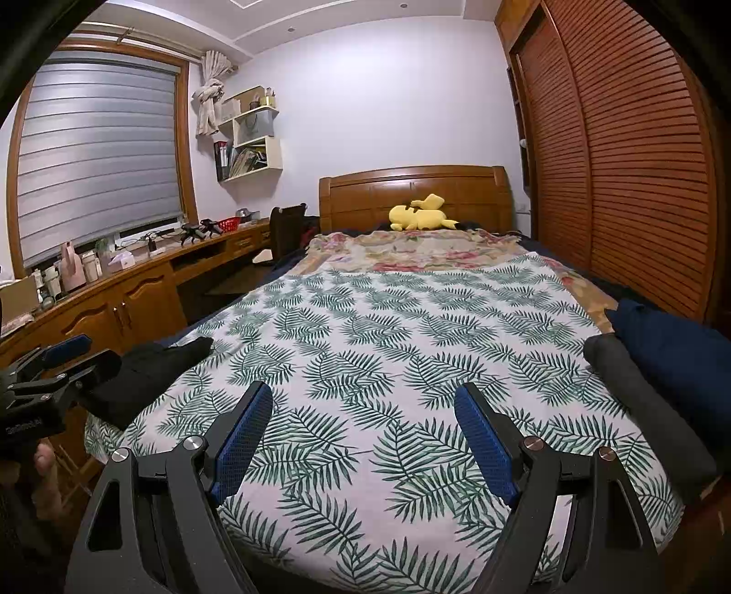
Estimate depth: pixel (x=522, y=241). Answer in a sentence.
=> The camera is 1.30 m from pixel (x=522, y=241).
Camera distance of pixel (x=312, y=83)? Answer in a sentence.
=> That's 1.70 m.
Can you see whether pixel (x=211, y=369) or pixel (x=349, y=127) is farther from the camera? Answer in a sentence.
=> My answer is pixel (x=349, y=127).
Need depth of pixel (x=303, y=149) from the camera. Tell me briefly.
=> Approximately 1.93 m.
